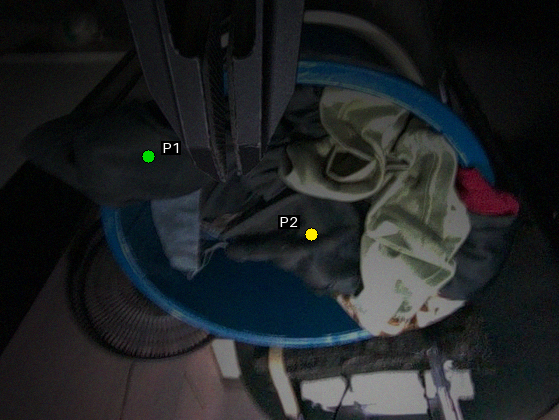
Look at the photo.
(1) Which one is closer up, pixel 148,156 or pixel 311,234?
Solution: Pixel 148,156
